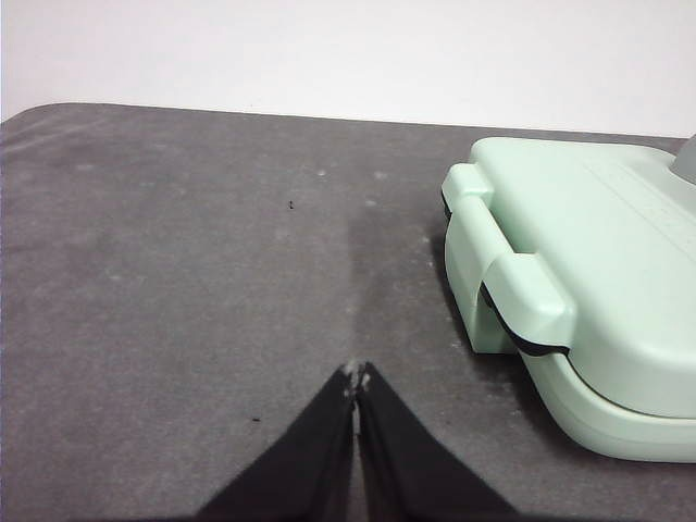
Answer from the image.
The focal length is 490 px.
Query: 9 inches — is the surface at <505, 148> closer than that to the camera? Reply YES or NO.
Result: NO
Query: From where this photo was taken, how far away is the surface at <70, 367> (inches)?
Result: around 10.7 inches
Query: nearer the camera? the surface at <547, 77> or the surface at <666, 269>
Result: the surface at <666, 269>
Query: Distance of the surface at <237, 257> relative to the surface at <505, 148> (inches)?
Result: around 8.5 inches
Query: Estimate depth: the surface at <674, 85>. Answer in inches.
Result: around 27.9 inches
